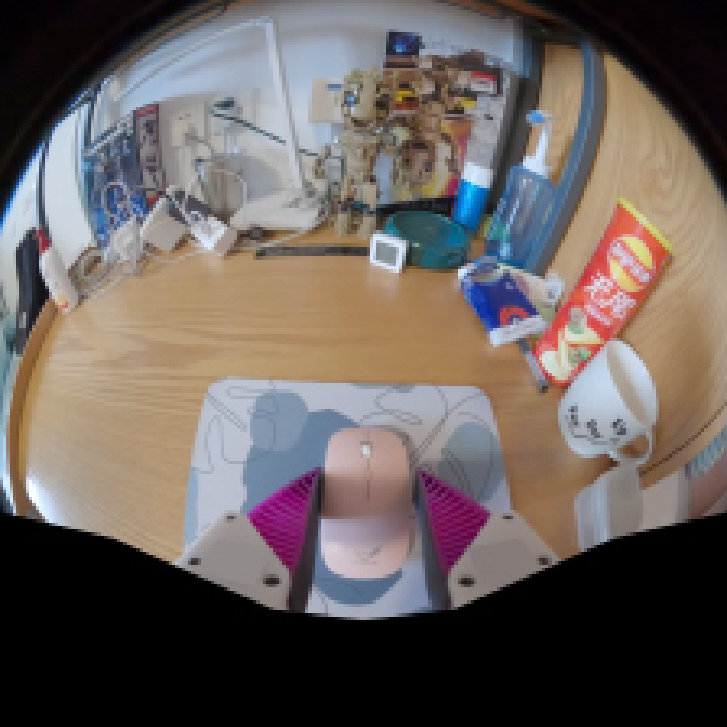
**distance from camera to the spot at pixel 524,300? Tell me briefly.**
30.1 cm from the camera.

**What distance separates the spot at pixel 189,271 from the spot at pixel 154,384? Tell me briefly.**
About 19.0 cm.

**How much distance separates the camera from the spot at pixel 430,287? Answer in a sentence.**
I'd estimate 34.1 cm.

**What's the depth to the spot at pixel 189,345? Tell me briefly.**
Approximately 26.5 cm.

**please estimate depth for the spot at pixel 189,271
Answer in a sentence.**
The depth is 33.8 cm.

